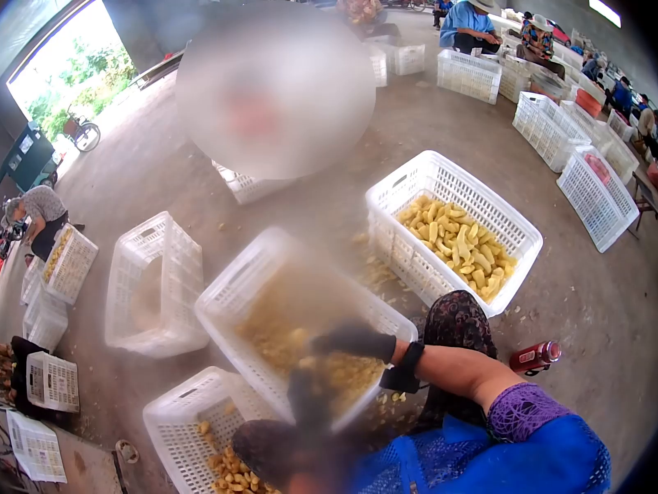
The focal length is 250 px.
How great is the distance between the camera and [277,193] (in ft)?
3.764

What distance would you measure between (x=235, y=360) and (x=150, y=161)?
77.80 inches

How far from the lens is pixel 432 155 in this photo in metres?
0.793

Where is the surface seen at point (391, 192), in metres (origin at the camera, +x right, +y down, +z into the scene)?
(0.206, -0.180, 0.805)

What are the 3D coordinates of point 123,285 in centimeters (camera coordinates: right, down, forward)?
(-89.6, 16.6, 83.1)

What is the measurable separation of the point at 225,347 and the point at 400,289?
602 mm

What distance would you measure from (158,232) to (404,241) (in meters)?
0.987

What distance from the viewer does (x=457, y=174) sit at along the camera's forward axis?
0.762m

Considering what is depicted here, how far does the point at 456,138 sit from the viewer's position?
113.5 cm

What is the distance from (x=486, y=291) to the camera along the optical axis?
2.207ft

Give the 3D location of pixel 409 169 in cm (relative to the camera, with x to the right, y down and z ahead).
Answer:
(28.4, -26.9, 82.4)

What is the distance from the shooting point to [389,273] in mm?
869

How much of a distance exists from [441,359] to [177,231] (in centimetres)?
94.1

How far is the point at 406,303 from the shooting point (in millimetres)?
865

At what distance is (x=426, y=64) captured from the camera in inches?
63.96

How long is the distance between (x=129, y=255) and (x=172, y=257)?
1.170 feet

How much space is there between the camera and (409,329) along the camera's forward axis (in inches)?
21.31

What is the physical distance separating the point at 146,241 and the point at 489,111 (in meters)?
2.177
